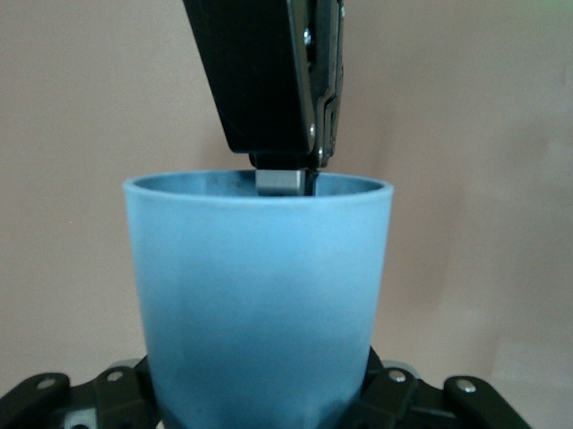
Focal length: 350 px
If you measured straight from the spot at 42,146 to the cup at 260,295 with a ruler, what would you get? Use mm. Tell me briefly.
Estimated: 424 mm.
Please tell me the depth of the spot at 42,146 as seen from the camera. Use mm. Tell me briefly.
About 392 mm from the camera.
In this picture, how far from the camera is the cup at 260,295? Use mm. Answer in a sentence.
It's about 86 mm away.
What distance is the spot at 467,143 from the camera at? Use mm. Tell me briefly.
Roughly 470 mm.
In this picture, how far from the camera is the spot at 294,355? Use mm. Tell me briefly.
Somewhere near 94 mm.
